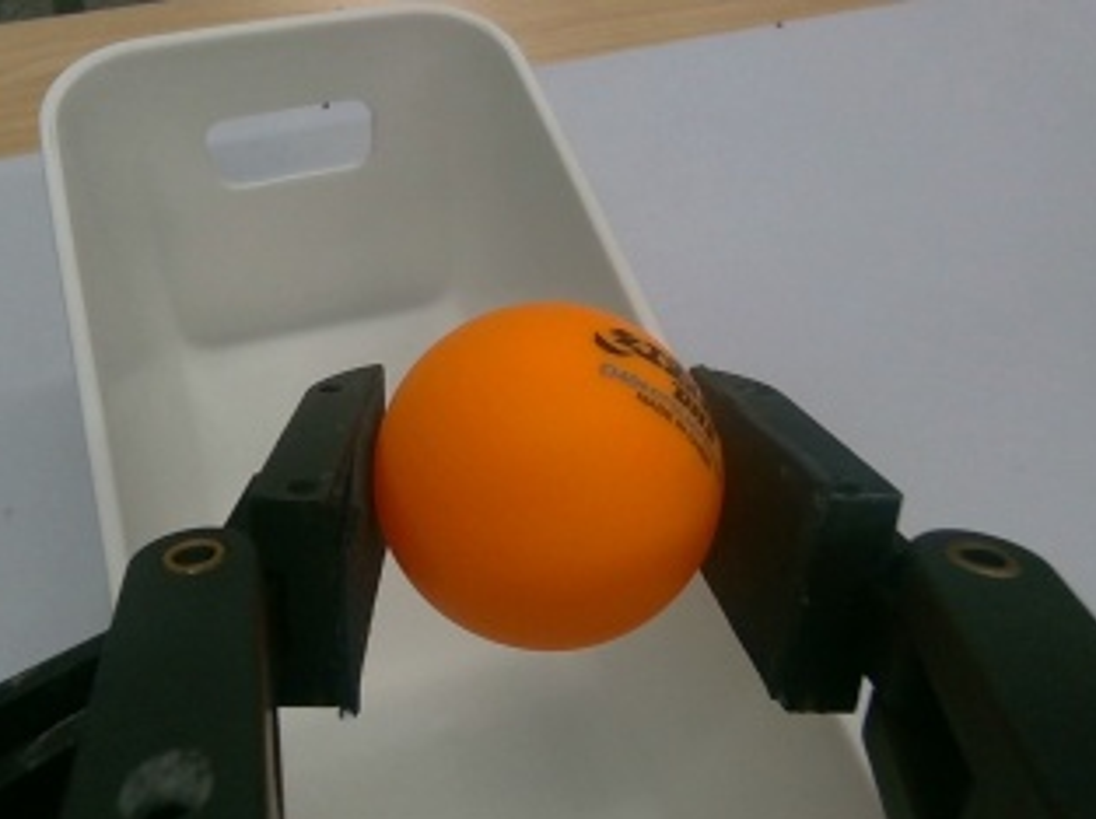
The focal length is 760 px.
Side to side, the width of the orange ball is about 4.0 cm.
Checking the orange ball against the white plastic bin near x=320, y=197, the one with less depth is the orange ball.
